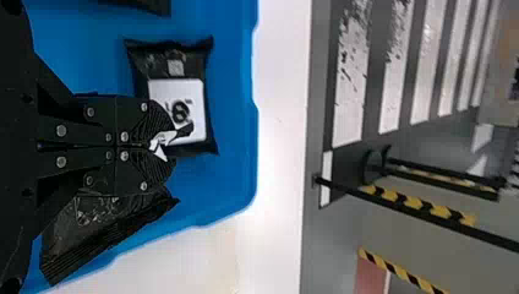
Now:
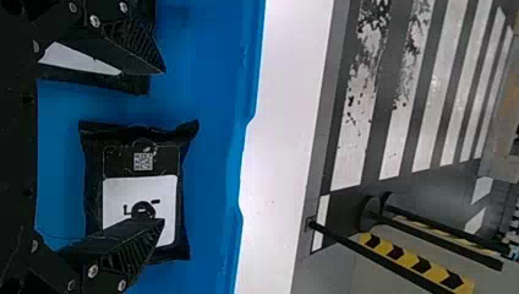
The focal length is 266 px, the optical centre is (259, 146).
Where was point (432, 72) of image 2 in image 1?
[424, 21]
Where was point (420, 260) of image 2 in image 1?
[424, 204]
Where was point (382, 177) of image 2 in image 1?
[381, 130]
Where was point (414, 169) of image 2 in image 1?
[412, 121]
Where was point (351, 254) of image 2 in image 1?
[361, 203]
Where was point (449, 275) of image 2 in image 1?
[451, 212]
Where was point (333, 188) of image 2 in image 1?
[335, 144]
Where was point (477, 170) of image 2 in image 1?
[477, 118]
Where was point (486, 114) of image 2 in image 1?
[482, 60]
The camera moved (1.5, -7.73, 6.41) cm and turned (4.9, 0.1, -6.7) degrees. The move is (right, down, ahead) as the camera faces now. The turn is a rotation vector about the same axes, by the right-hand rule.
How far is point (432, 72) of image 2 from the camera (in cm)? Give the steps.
Same point in image 1: (424, 21)
Lens distortion: small
With the camera's turn undone = (424, 21) rotated by (-4.9, -0.1, 6.7) degrees = (430, 67)
Parallax in y = 67 − 72 = -5 px, too small to triangulate
Estimated depth ≈ 260.5 cm
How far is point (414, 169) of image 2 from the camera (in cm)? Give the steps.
Same point in image 1: (412, 121)
Lens distortion: small
With the camera's turn undone = (412, 121) rotated by (-4.9, -0.1, 6.7) degrees = (412, 162)
Parallax in y = 162 − 169 = -7 px, too small to triangulate
Estimated depth ≈ 283.3 cm
